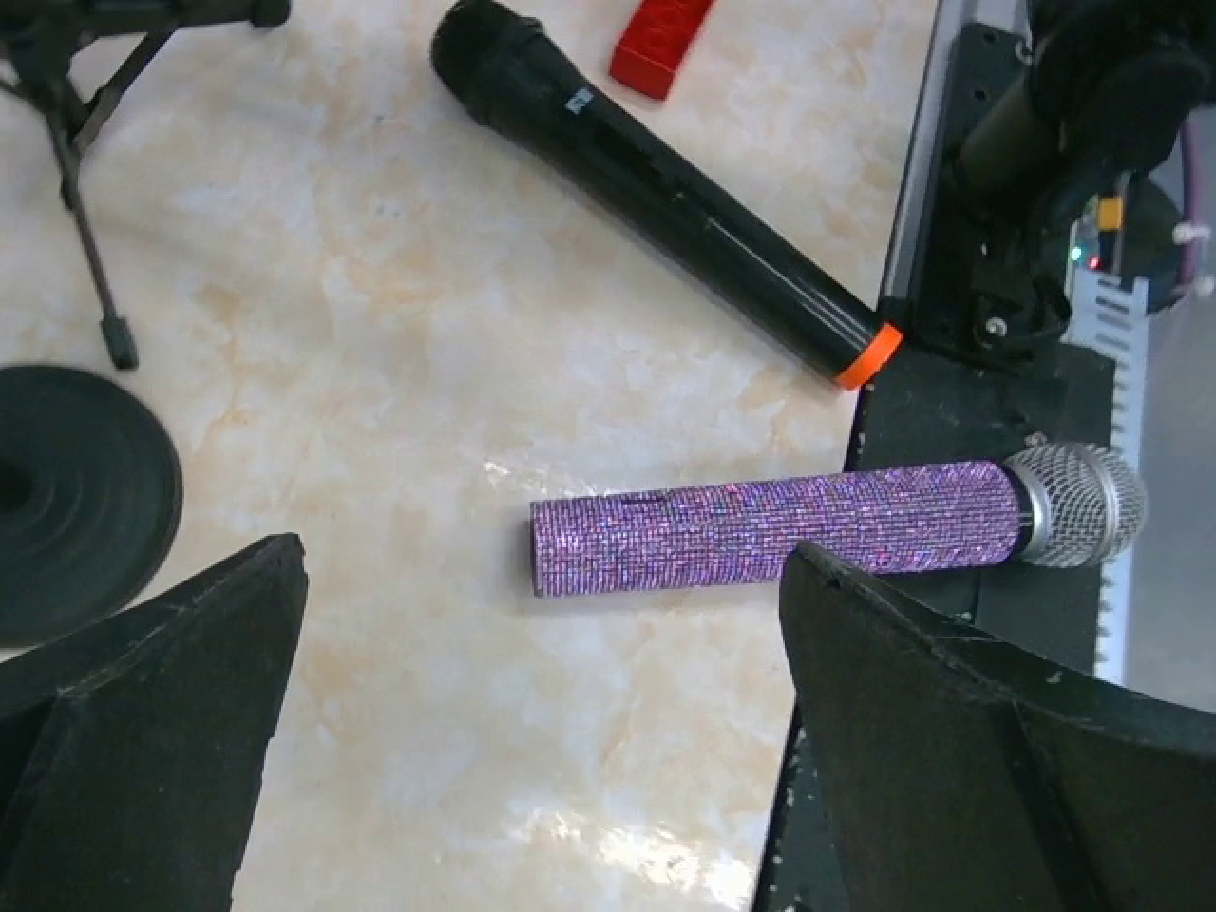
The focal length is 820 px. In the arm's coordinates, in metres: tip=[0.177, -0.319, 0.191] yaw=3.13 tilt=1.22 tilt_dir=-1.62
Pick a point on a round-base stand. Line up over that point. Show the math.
Round-base stand: pixel (19, 502)
Where the gripper would land: (485, 663)
Gap right in the picture ≈ -0.170 m
Gap up in the picture ≈ 0.052 m
Picture right, in the arm's axes = (cos(yaw), sin(yaw)) = (cos(3.13), sin(3.13)) = (-1.000, 0.012)
Picture up, in the arm's axes = (-sin(yaw), cos(yaw)) = (-0.012, -1.000)
Move = gap right × picture right + gap up × picture up = -0.170 × (-1.000, 0.012) + 0.052 × (-0.012, -1.000) = (0.169, -0.054) m
New position = tip + move = (0.177, -0.319) + (0.169, -0.054) = (0.346, -0.373) m
Distance to move = √(0.169² + (-0.054)²) = 0.177 m
Lined up before the move (within 0.02 m)? 0.177 ≥ 0.02, so no
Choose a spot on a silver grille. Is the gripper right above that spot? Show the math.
Silver grille: pixel (1080, 504)
Where the gripper would land: (485, 663)
Gap right in the picture ≈ 0.217 m
Gap up in the picture ≈ 0.054 m
Picture right, in the arm's axes = (cos(yaw), sin(yaw)) = (cos(3.13), sin(3.13)) = (-1.000, 0.012)
Picture up, in the arm's axes = (-sin(yaw), cos(yaw)) = (-0.012, -1.000)
Move = gap right × picture right + gap up × picture up = 0.217 × (-1.000, 0.012) + 0.054 × (-0.012, -1.000) = (-0.218, -0.051) m
New position = tip + move = (0.177, -0.319) + (-0.218, -0.051) = (-0.041, -0.370) m
Distance to move = √((-0.218)² + (-0.051)²) = 0.224 m
Lined up (within 0.02 m)? 0.224 ≥ 0.02, so no
